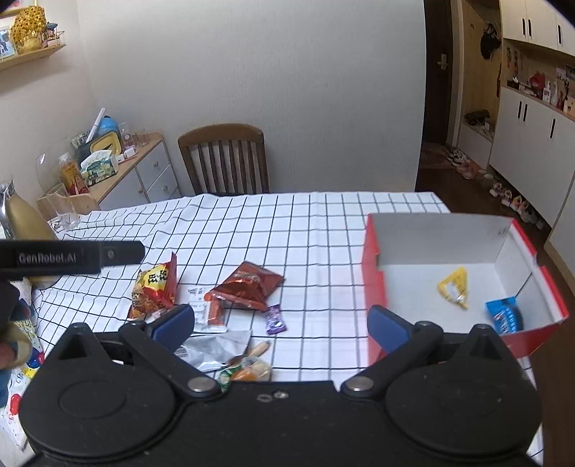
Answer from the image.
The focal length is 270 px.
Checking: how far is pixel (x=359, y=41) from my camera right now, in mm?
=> Around 851 millimetres
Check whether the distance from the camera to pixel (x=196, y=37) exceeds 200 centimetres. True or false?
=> False
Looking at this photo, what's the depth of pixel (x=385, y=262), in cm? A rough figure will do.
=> Around 43 centimetres
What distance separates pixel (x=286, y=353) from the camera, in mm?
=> Around 341 millimetres
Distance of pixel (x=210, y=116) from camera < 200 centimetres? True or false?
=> True
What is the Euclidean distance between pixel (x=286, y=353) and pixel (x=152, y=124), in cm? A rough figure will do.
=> Around 125 centimetres
